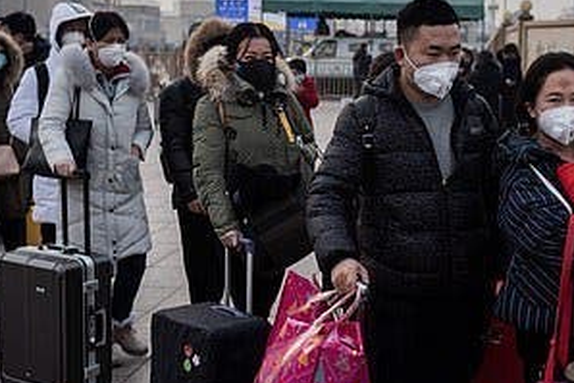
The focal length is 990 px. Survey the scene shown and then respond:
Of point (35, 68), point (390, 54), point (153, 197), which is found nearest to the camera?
point (390, 54)

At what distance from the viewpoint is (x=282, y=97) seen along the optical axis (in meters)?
4.79

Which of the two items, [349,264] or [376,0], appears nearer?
[349,264]

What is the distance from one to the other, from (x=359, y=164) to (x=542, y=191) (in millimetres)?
648

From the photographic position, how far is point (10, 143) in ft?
22.8

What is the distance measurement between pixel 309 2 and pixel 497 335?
121 feet

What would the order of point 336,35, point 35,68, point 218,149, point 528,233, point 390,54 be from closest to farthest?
point 528,233 → point 390,54 → point 218,149 → point 35,68 → point 336,35

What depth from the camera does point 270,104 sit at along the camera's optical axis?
473 centimetres

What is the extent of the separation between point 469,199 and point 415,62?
49cm

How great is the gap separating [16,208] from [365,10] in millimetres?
33785

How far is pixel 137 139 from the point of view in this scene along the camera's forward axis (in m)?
5.61

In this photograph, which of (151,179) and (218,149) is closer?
(218,149)

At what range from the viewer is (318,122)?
22458mm

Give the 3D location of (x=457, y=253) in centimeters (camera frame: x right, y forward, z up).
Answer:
(56, 320, -20)

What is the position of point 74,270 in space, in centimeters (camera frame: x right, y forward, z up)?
(-97, 471, -36)

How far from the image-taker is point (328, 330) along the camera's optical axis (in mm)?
2789

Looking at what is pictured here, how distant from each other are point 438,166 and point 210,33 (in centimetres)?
242

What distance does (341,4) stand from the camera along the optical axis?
3982 centimetres

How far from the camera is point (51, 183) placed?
5425 mm

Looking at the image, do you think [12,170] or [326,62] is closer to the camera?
[12,170]

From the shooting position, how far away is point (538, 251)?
2856mm

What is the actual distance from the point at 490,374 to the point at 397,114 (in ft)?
4.23

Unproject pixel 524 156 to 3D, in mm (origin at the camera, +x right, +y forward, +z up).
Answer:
(725, 2956, 106)
